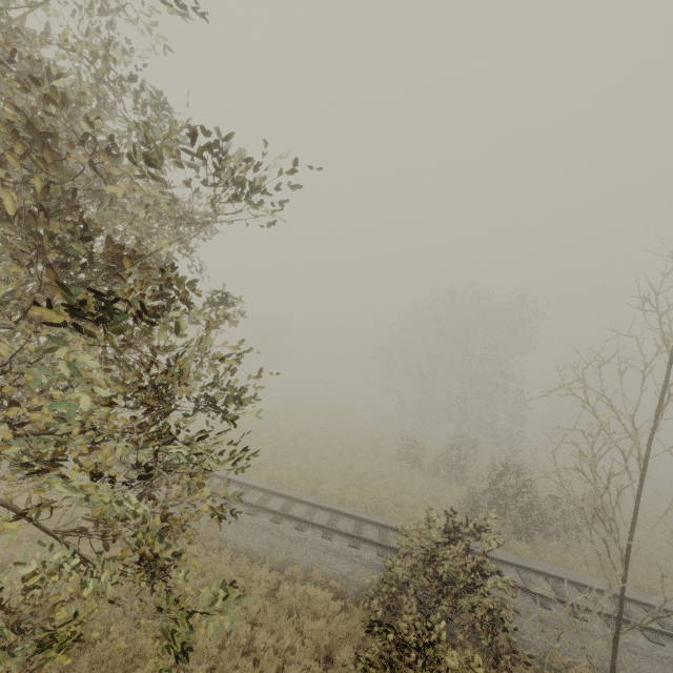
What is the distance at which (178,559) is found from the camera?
409cm

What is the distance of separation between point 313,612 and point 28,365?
31.4 ft

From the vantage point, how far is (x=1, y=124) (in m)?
2.42

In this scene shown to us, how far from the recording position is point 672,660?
31.3 feet

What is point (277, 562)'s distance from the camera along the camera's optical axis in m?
10.6

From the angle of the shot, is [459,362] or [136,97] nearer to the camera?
[136,97]

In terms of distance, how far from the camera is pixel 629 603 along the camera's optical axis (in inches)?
464

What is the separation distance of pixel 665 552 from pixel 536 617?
14.8m

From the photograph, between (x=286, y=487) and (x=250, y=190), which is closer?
(x=250, y=190)

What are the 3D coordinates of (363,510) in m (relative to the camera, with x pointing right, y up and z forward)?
(1.21, -7.88, 15.24)

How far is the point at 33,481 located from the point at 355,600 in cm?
1019

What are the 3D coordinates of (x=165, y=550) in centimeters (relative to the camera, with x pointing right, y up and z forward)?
(-296, -370, 582)

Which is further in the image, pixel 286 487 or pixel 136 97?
pixel 286 487

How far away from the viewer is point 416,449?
24578 mm

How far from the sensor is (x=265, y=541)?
11.3 metres

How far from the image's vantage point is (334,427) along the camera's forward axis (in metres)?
32.1

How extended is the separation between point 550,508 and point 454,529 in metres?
12.5

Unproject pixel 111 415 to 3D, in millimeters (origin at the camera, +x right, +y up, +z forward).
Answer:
(-1853, -655, 2777)

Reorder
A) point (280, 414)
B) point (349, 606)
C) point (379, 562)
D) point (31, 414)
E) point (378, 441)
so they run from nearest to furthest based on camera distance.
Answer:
point (31, 414), point (349, 606), point (379, 562), point (378, 441), point (280, 414)

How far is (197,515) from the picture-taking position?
4855mm

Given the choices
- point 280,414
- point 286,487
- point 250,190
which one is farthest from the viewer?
point 280,414

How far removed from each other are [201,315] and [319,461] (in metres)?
20.5

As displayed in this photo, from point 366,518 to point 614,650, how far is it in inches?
314
